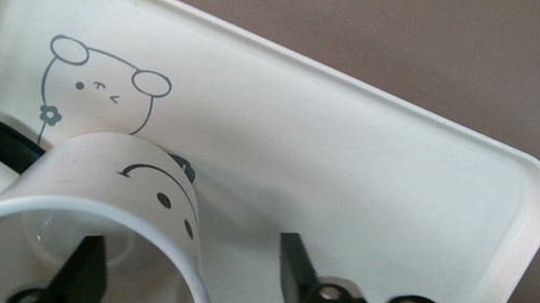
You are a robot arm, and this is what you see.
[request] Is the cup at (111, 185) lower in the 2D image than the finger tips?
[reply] No.
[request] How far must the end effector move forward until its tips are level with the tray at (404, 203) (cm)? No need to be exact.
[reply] 6 cm forward.
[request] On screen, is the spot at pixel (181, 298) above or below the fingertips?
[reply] The spot at pixel (181, 298) appears below the fingertips in the image.
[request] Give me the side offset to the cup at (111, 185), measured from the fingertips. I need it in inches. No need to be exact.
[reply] It comes to 1 in left.
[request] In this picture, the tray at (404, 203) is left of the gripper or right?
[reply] Right.
